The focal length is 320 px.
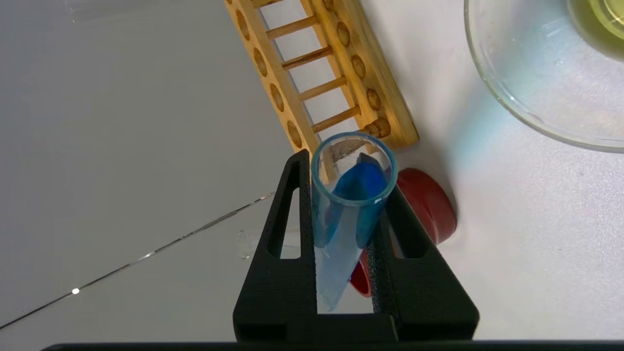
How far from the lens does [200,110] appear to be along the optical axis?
0.418 meters

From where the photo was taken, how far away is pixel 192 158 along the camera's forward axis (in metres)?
0.415

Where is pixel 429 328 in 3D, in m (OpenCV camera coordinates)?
(0.025, 0.032, 0.065)

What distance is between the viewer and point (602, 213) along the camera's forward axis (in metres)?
0.148

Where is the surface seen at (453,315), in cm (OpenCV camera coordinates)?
(3.0, 3.0, 6.5)

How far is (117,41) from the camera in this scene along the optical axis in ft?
1.300

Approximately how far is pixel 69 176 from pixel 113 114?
0.091m

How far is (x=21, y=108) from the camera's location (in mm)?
371

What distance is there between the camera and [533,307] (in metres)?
0.220

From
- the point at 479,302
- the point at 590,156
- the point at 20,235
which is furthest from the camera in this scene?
the point at 20,235

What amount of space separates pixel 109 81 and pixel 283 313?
43.4 centimetres

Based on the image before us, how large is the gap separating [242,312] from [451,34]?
184 mm

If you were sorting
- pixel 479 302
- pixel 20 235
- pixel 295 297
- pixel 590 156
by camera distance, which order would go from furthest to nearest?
pixel 20 235
pixel 479 302
pixel 590 156
pixel 295 297

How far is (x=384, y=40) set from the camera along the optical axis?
0.233 meters

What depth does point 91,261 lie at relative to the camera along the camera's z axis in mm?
387

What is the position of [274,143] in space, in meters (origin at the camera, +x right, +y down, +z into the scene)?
(-0.048, -0.041, 0.439)

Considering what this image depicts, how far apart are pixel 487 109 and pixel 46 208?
1.544 ft

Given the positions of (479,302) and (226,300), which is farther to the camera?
(226,300)

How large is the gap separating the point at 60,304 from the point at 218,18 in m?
0.415

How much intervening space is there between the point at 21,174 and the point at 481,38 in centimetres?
48.2

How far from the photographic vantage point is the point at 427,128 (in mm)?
235

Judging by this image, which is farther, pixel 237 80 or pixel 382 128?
pixel 237 80
